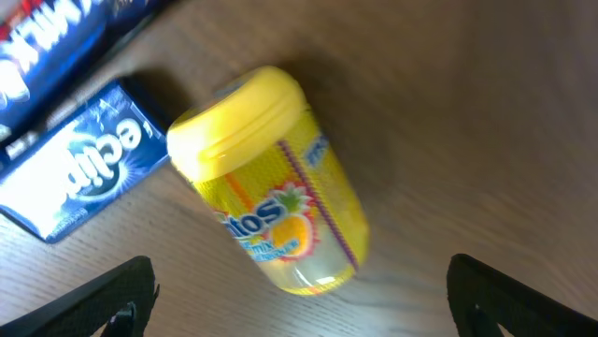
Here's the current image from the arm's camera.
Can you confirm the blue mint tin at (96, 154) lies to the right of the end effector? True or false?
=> false
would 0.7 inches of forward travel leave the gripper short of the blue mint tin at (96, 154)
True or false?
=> true
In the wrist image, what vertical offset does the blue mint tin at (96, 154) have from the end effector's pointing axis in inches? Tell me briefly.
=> Jog 1.0 inches up.
